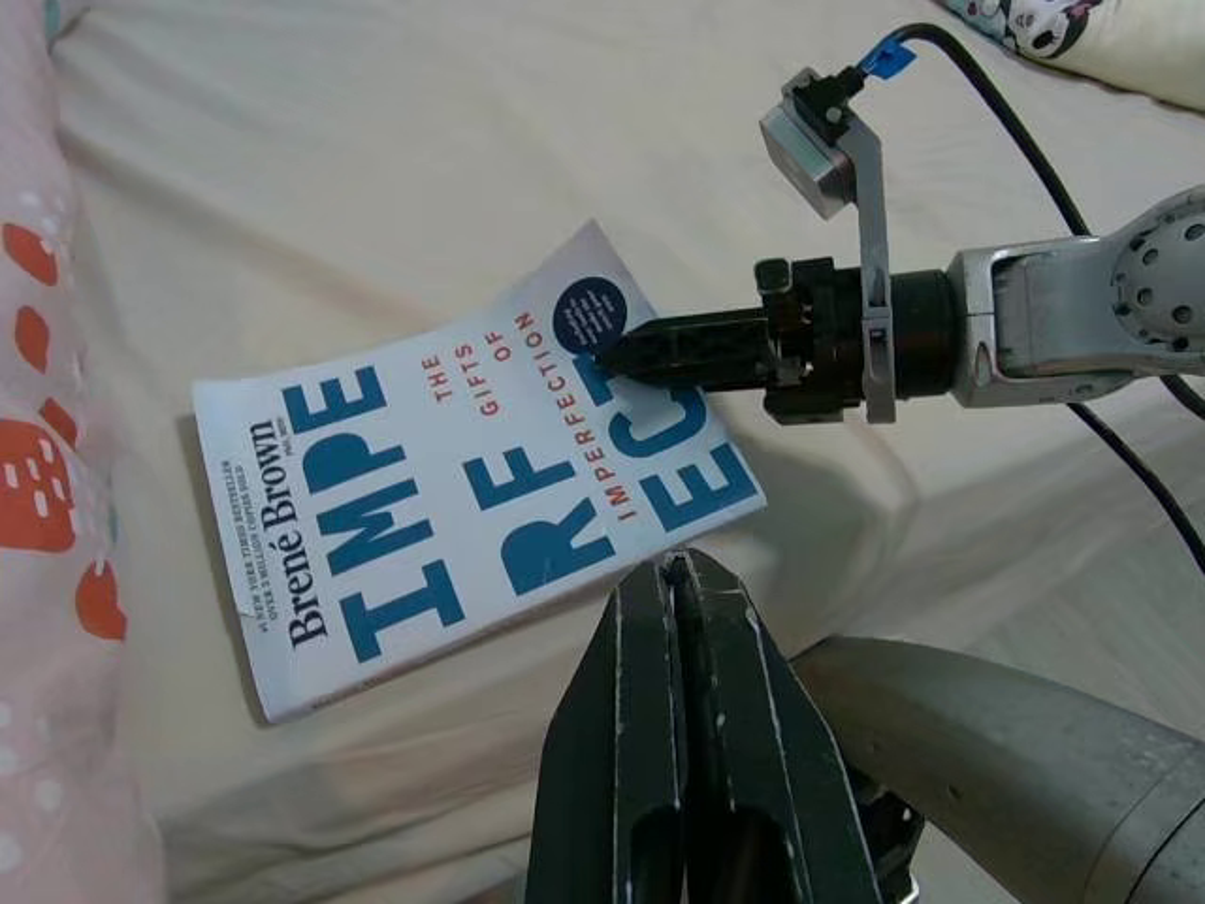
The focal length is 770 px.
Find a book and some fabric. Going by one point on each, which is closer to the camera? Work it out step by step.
Book: pixel (420, 488), depth ≈ 30.1 cm
Fabric: pixel (78, 837), depth ≈ 18.1 cm
Depths: 18.1 < 30.1
Closer to the camera: fabric
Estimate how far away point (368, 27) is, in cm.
53.2
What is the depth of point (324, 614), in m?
0.28
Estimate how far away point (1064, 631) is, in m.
0.92
